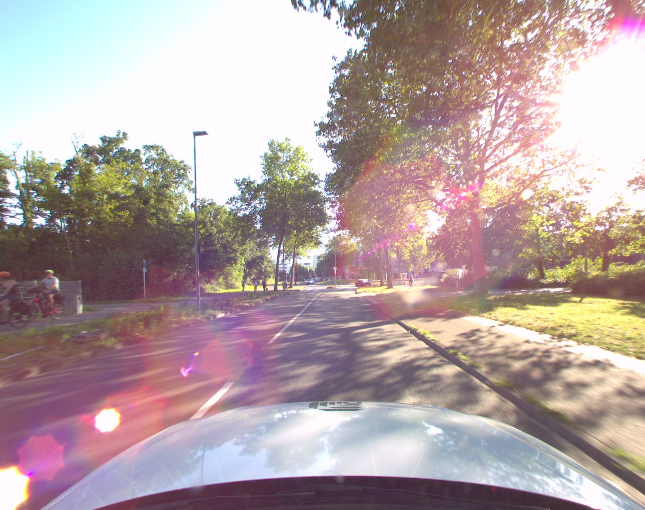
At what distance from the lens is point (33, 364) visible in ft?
19.1

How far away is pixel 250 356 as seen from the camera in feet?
20.9

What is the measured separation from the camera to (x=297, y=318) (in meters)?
12.5

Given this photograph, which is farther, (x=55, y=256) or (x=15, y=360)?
(x=55, y=256)

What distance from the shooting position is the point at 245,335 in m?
8.86

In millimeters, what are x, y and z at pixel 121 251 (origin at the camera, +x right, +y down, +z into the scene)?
(-15948, -239, 26611)

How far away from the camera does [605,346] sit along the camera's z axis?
615cm

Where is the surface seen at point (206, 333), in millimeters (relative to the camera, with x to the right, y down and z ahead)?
(-3302, 2231, 9321)

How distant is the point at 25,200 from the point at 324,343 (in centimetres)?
3420

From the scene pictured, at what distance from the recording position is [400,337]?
8.25 metres

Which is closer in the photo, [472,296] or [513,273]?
[472,296]

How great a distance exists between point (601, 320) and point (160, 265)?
33.2 meters

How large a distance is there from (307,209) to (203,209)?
1066 inches

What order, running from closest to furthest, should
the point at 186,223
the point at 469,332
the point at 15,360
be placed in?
the point at 15,360 → the point at 469,332 → the point at 186,223

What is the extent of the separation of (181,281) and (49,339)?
27.4 metres

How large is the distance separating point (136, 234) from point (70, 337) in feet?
76.6

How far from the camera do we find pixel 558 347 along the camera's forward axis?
20.6ft

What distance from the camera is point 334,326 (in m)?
10.2

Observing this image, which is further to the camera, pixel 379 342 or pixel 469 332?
pixel 469 332

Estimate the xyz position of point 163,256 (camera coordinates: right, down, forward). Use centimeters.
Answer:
(-1591, 23, 3329)

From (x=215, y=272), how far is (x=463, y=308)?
120 ft

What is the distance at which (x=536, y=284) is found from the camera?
29.0 m

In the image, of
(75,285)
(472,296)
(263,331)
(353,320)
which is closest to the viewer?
(263,331)
